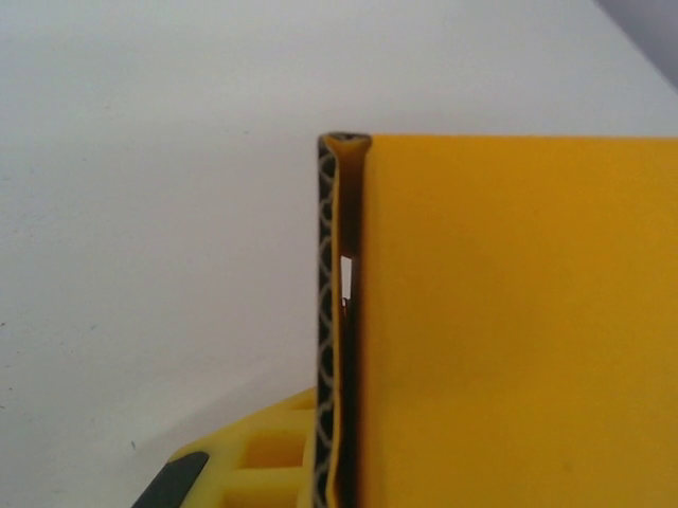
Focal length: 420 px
(1) Could you check which is nearer to the camera, the spot at (165,86) or the spot at (64,417)?
Solution: It looks like the spot at (64,417) is nearer.
(2) Work out how far the spot at (159,36) is from the camera's viewpoint. Roughly is fine.
Solution: 238 mm or so.
(3) What's the z-distance of the spot at (262,295) from the camera? Roughly is fine.
Solution: That's 192 mm.
(4) From the viewpoint of this shot, is the spot at (171,21) under 200 mm away? Yes or no?
Solution: No.
